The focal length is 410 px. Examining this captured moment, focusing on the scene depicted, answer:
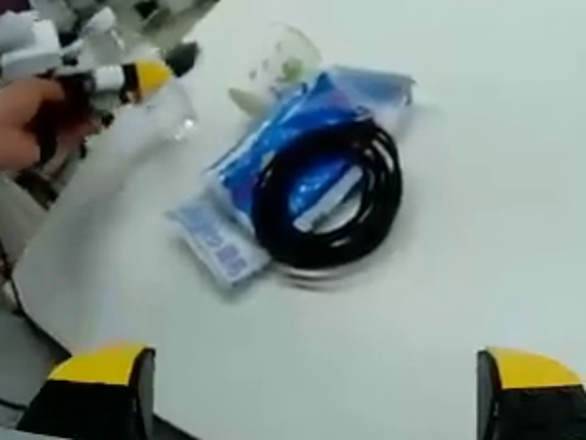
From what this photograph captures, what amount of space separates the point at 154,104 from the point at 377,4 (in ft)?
1.002

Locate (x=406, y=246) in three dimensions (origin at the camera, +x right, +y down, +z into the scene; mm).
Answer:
(71, 18, 249)

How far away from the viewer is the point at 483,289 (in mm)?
208

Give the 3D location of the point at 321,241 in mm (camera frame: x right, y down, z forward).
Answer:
(19, 14, 264)

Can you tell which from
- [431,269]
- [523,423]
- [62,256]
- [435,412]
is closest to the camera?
[523,423]

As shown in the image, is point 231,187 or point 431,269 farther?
point 231,187

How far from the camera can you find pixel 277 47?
359 mm

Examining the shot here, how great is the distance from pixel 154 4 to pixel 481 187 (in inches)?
177.72

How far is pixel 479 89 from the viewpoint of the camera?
11.55 inches

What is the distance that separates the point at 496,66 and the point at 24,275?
62.2 cm

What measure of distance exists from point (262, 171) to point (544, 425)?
256mm

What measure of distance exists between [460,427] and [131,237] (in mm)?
346

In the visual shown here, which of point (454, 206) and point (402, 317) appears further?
point (454, 206)

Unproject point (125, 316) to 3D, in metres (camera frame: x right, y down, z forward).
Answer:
(-0.146, 0.089, 0.332)

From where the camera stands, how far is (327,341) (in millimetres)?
237

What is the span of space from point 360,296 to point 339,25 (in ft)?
1.204

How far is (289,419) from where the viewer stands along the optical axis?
0.217 m

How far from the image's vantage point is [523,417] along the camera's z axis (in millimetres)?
72

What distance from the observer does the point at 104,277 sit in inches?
15.01

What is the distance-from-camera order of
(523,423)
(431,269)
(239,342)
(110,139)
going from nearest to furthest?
(523,423), (431,269), (239,342), (110,139)

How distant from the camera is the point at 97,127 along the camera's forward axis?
0.387m

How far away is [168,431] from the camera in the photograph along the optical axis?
9.66 inches

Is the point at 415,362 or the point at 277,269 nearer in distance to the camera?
the point at 415,362
